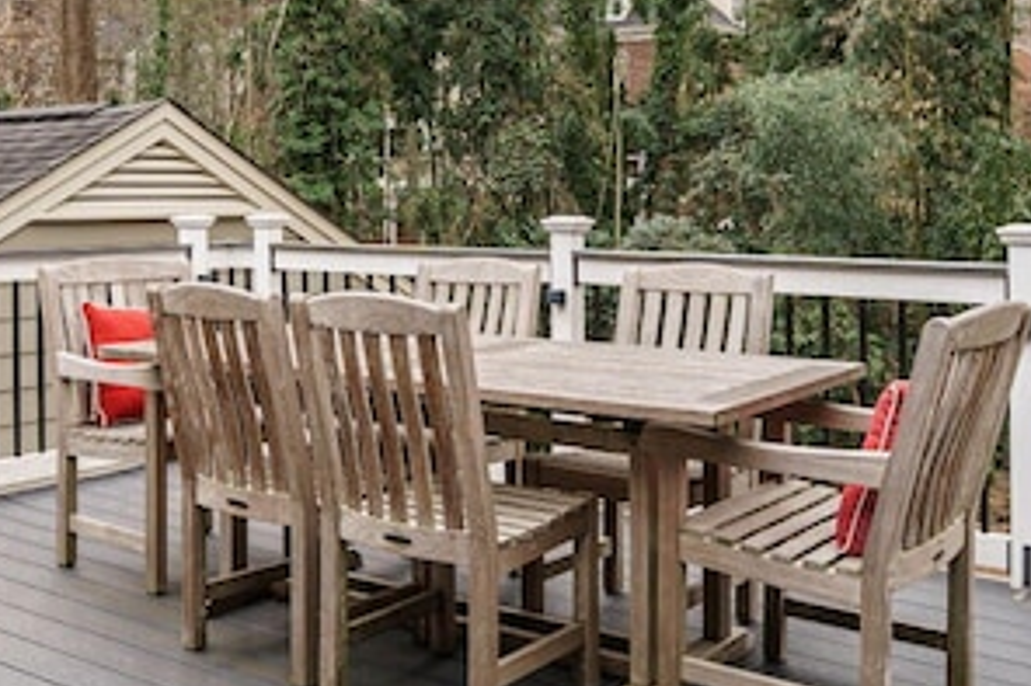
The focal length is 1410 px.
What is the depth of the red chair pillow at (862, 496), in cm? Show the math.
Edge pixels: (890, 381), (842, 556)
Real size ≈ 37.0 cm
Size in pixels = √((890 - 842)² + (556 - 381)²) = 181 px
Distance from the camera = focal length × real size / size in pixels = 1410 × 37.0 / 181 = 288.2 cm
